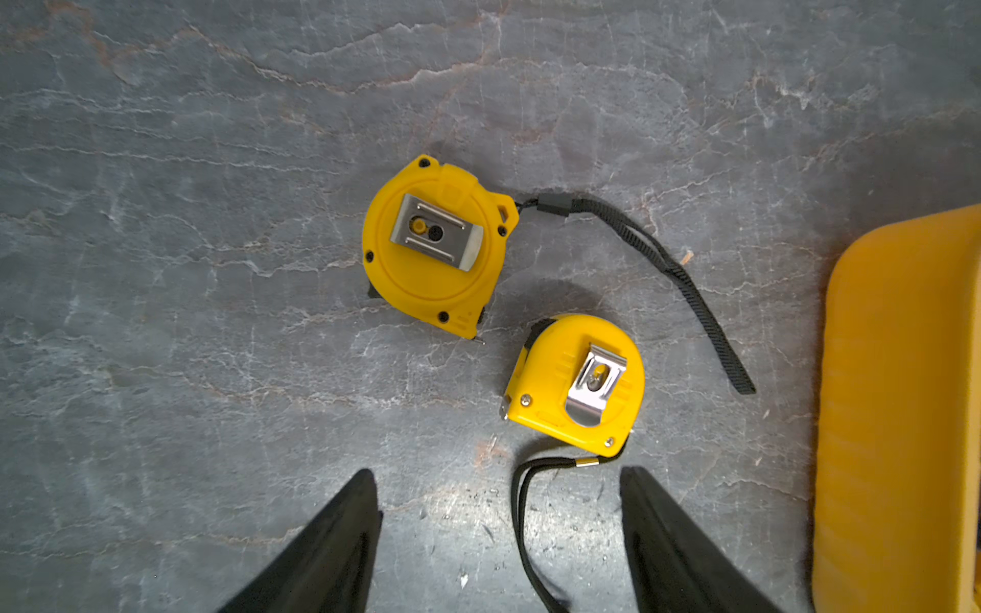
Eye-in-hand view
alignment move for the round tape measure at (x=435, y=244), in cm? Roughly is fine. Go 2 centimeters to the left and 4 centimeters up.
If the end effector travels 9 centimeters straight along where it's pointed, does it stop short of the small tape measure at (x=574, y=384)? no
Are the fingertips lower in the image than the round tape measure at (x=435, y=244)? Yes.
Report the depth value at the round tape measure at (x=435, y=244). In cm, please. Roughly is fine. Maybe 14 centimeters.
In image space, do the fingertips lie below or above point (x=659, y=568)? In the frame, the fingertips are above point (x=659, y=568).
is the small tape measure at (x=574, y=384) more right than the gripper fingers yes
